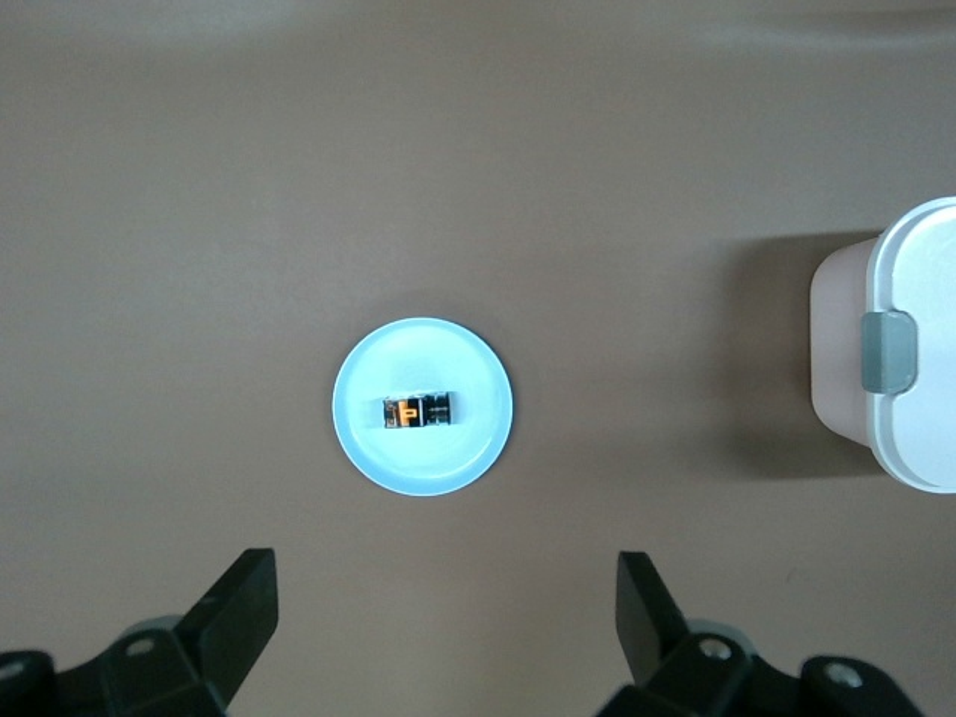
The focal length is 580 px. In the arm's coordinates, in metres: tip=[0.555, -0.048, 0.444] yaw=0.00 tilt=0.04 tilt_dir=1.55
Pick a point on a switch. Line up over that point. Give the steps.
Switch: pixel (416, 410)
Where the gripper would land: (473, 405)
Offset right in the image ~ -0.057 m
Offset up in the image ~ 0.000 m
Image right, in the arm's axes = (cos(yaw), sin(yaw)) = (cos(0.00), sin(0.00)) = (1.000, 0.000)
Image up, in the arm's axes = (-sin(yaw), cos(yaw)) = (0.000, 1.000)
Move = offset right * image right + offset up * image up = -0.057 * (1.000, 0.000) + 0.000 * (0.000, 1.000) = (-0.057, 0.000) m
Target = tip + move = (0.555, -0.048) + (-0.057, 0.000) = (0.498, -0.048) m
Length of the move = sqrt((-0.057)**2 + 0.000**2) = 0.057 m
Lined up to begin with (within 0.02 m)? 0.057 >= 0.02, so no
